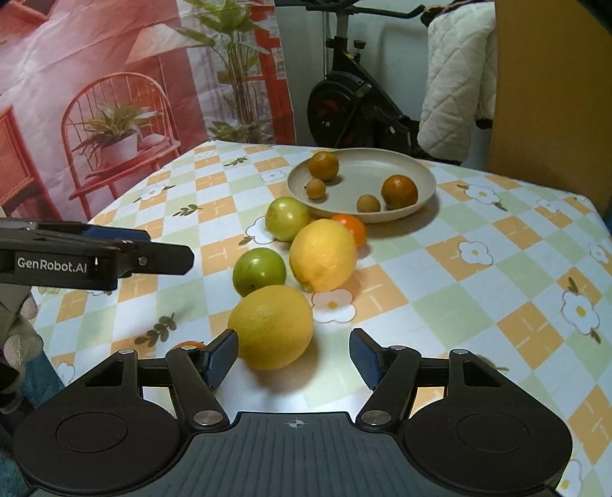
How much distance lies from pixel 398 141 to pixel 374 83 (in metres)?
0.28

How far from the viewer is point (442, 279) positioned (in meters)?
0.24

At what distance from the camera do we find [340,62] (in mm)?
1021

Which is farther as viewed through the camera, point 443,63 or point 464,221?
point 443,63

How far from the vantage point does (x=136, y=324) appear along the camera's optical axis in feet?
0.83

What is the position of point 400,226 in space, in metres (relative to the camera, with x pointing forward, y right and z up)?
(0.305, 0.120, 0.046)

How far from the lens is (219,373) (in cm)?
10.4

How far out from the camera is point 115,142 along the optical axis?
785 millimetres

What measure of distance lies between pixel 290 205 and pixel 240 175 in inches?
8.75

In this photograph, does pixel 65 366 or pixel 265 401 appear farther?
pixel 65 366

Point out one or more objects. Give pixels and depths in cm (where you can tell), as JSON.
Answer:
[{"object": "beige plate", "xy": [383, 168], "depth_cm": 40.0}, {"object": "pale green fruit", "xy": [287, 218], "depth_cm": 28.5}, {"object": "green apple", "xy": [259, 270], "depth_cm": 22.9}, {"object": "small orange", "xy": [350, 228]}, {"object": "printed backdrop", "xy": [115, 76], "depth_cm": 64.9}, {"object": "checked tablecloth", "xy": [477, 275], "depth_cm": 23.5}]

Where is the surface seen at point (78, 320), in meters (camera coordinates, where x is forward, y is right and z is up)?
(0.265, -0.258, -0.064)

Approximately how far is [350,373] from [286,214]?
16.7cm

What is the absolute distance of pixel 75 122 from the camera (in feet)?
2.13

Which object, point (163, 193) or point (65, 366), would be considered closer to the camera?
point (65, 366)

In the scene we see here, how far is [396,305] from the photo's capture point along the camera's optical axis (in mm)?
228

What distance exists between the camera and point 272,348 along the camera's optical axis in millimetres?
170

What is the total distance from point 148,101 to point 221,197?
716 millimetres
